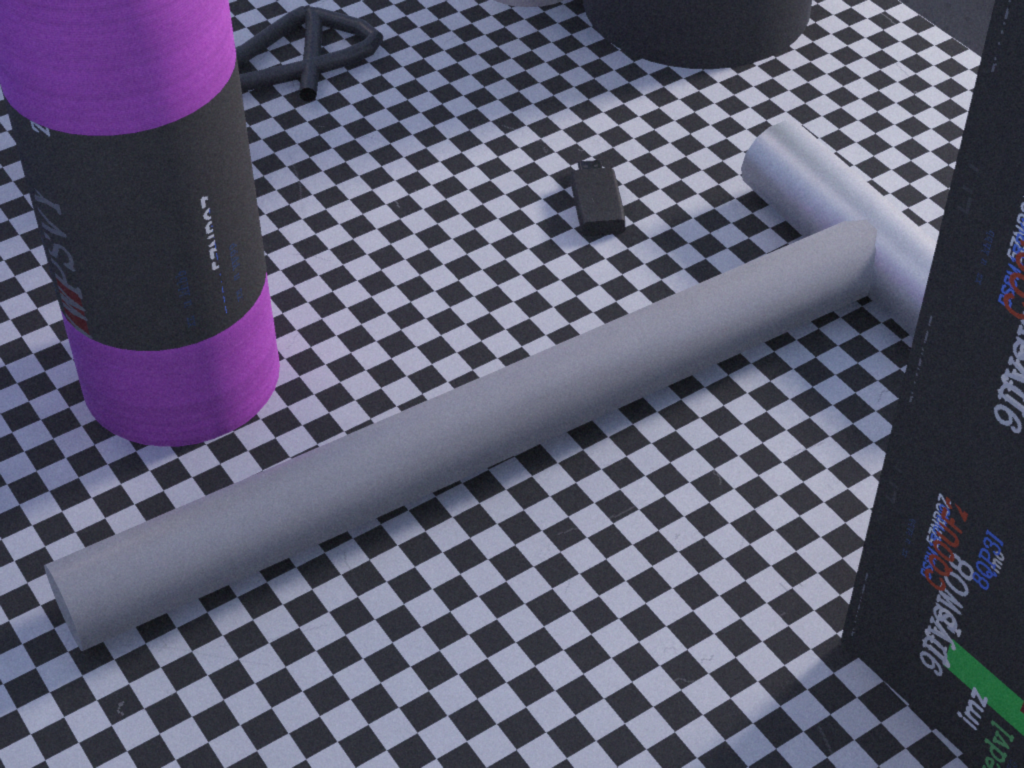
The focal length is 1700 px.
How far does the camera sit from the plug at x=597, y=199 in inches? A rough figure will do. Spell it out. Twenty-two inches.
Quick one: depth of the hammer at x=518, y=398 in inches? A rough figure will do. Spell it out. Nineteen inches.
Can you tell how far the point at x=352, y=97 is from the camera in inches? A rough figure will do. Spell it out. Twenty-four inches.
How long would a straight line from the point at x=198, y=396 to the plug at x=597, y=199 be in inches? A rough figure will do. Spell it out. Six inches.
